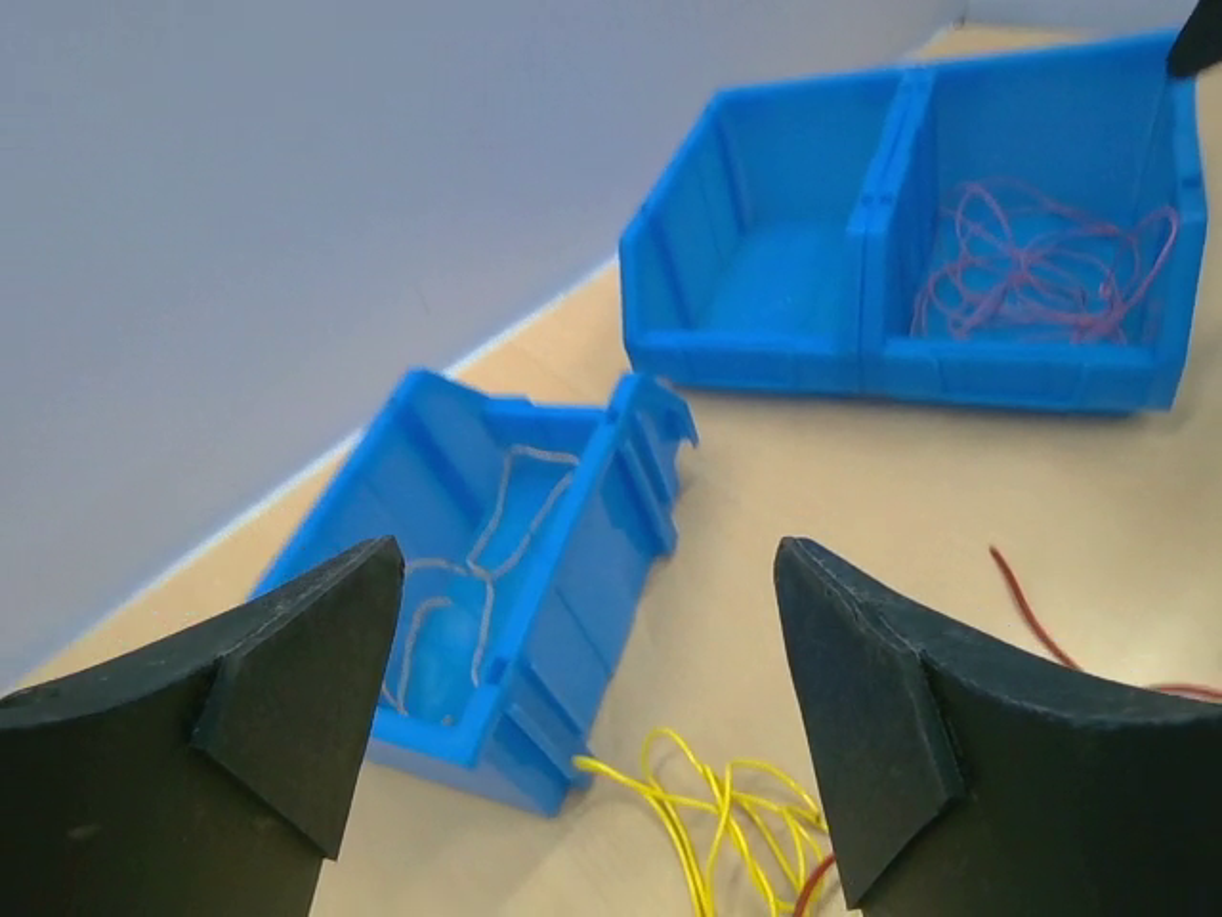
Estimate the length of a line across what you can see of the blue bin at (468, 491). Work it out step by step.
Physical size ≈ 17.2 cm
Edge pixels: (321, 497), (632, 614)
Apparent size = √((632 - 321)² + (614 - 497)²) = 332 px
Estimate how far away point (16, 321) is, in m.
0.44
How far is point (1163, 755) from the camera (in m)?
0.05
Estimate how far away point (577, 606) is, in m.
0.34
